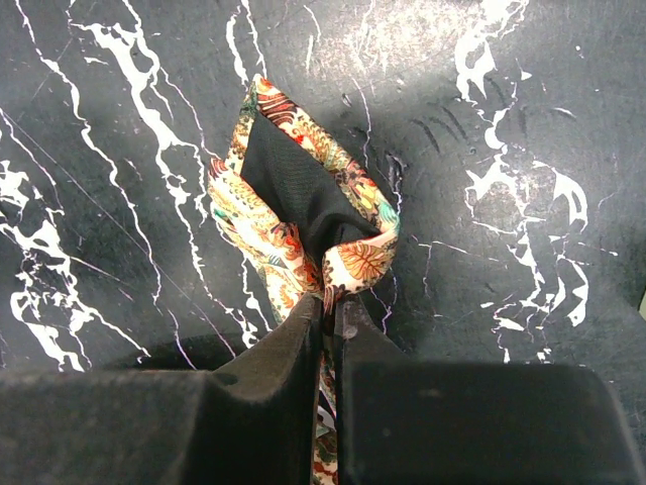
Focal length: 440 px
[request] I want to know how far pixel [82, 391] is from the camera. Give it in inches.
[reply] about 1.3 in
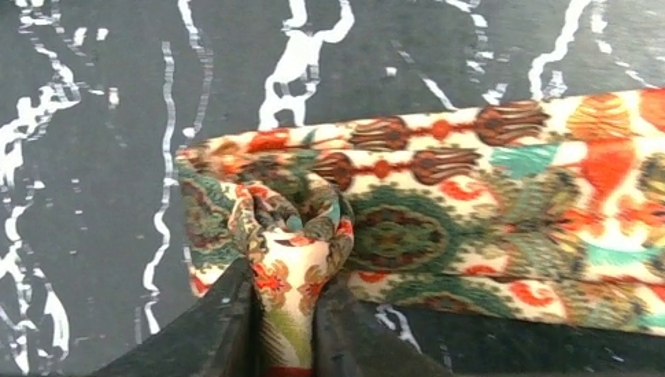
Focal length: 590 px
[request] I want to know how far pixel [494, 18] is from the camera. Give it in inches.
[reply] about 6.2 in
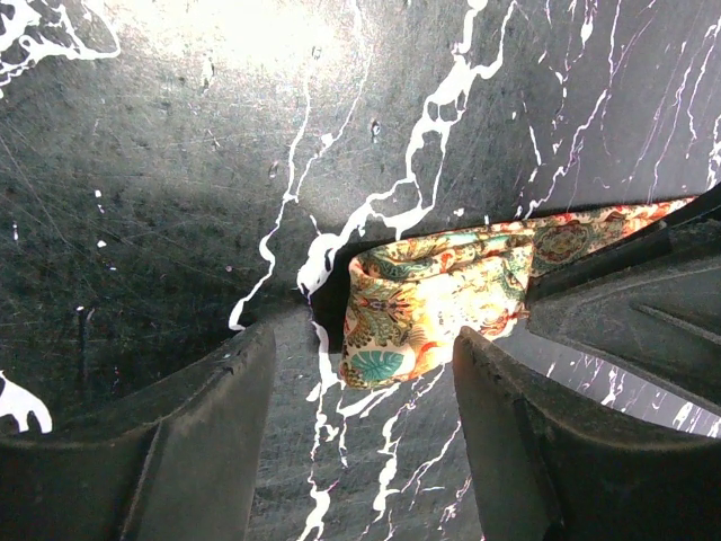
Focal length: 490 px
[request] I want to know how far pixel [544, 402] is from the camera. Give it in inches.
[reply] about 3.3 in
